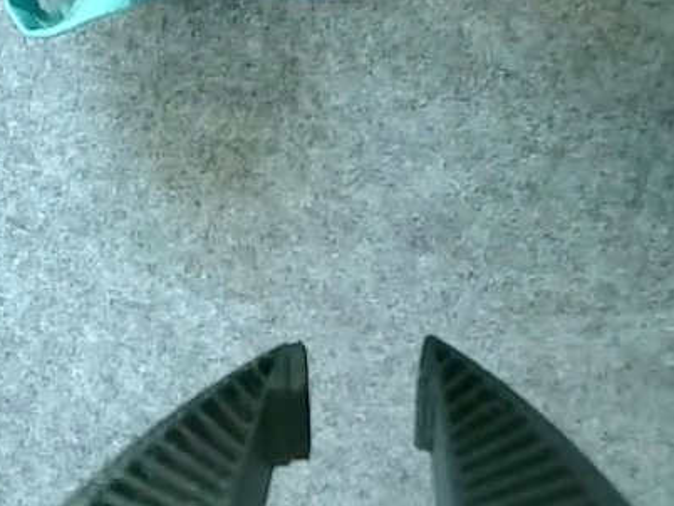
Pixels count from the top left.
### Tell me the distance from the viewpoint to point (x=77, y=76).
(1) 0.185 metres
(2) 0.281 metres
(2) 0.281 metres

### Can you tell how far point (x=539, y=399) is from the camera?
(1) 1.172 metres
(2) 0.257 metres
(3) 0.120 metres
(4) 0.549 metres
(2) 0.257 metres

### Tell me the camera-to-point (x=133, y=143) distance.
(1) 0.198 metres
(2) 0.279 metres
(2) 0.279 metres

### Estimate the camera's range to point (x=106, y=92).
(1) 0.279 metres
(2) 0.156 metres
(1) 0.279 metres

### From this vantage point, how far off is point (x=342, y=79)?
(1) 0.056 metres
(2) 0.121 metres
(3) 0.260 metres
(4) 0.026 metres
(3) 0.260 metres

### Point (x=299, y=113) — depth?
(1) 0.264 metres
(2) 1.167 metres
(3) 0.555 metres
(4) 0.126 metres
(1) 0.264 metres

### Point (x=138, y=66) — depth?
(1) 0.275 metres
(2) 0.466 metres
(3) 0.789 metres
(1) 0.275 metres

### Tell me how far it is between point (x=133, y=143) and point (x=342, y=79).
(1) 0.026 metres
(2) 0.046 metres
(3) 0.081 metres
(3) 0.081 metres

